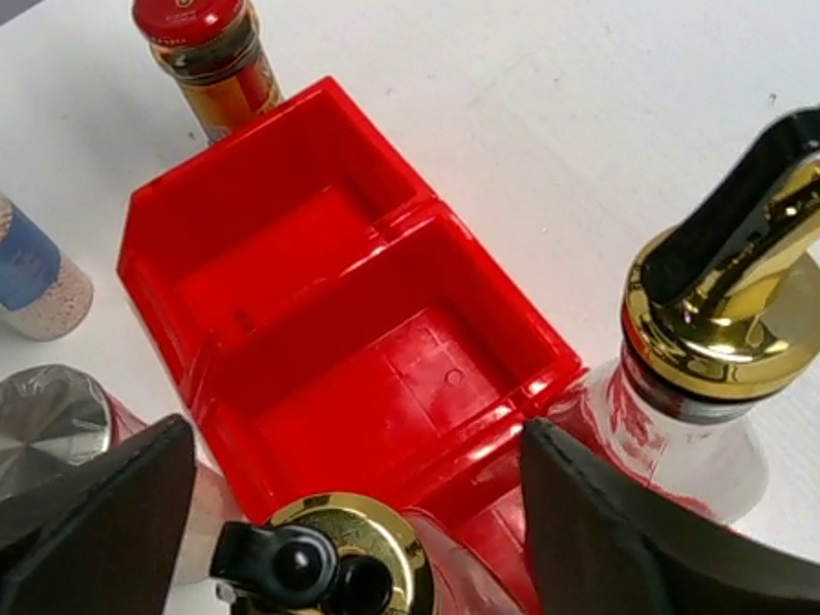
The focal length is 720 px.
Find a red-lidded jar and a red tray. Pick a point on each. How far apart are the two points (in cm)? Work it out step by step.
Red-lidded jar: at (196, 21), depth ≈ 39.5 cm
Red tray: at (352, 350), depth ≈ 42.6 cm
Offset across the image ≈ 20.1 cm
Depth offset = 42.6 - 39.5 = 3.1 cm
Distance = √(offset across the image² + depth offset²) = √(20.1² + 3.1²) = 20.3 cm
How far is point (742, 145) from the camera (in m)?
0.454
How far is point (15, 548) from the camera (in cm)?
8.0
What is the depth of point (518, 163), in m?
0.480
